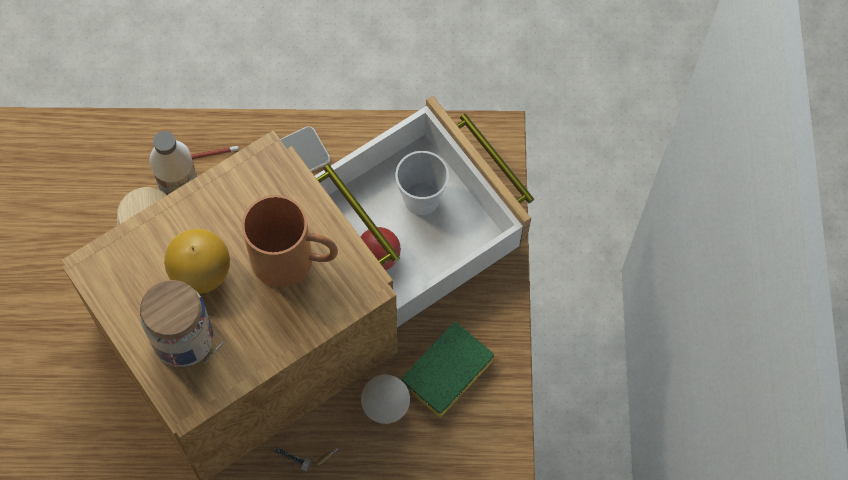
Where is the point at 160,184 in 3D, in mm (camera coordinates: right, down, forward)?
(-370, -78, 2094)

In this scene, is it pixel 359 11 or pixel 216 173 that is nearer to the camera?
pixel 216 173

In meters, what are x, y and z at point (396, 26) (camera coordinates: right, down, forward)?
(-0.057, -0.440, 3.073)

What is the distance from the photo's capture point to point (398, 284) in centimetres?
211.2

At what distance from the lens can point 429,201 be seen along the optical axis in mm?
2091

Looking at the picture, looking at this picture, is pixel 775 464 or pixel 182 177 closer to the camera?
pixel 775 464

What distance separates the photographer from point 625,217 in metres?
2.913

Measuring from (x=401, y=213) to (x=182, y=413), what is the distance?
1.624 feet

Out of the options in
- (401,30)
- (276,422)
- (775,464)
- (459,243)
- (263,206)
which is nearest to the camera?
(775,464)

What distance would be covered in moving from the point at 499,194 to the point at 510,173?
0.190ft

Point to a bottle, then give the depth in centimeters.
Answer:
(171, 162), 204.0 centimeters

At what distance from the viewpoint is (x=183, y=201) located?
1925 mm

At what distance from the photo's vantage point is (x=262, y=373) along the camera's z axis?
1.837 meters

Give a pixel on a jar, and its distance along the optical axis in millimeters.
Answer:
(176, 323), 1741 millimeters

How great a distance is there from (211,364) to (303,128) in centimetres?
50.1

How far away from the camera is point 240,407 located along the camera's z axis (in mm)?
1856

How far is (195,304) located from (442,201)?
20.61 inches

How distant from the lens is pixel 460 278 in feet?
6.853

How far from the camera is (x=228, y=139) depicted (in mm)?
2218
